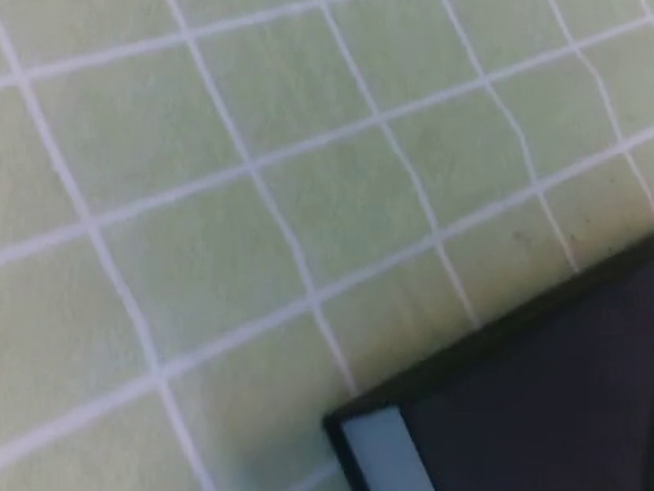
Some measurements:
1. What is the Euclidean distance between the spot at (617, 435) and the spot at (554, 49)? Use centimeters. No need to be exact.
14
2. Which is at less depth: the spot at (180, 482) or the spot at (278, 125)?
spot at (180, 482)
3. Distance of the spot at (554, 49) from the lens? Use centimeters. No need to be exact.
33
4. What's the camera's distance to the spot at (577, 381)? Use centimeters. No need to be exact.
24
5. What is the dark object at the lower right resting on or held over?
A green surface with a white grid
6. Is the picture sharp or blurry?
Slightly blurry
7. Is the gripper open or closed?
No gripper fingers can be clearly made out in the photo, so it's not possible to tell.
